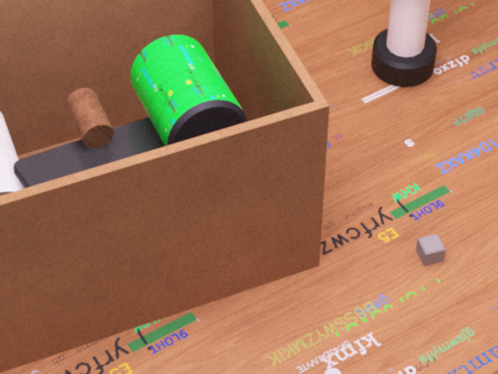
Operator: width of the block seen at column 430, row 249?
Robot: roughly 2.7 centimetres
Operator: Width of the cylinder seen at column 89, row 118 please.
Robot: roughly 2.7 centimetres
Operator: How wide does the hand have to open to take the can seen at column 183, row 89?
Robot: roughly 7.2 centimetres
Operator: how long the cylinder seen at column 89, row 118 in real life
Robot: roughly 5.6 centimetres
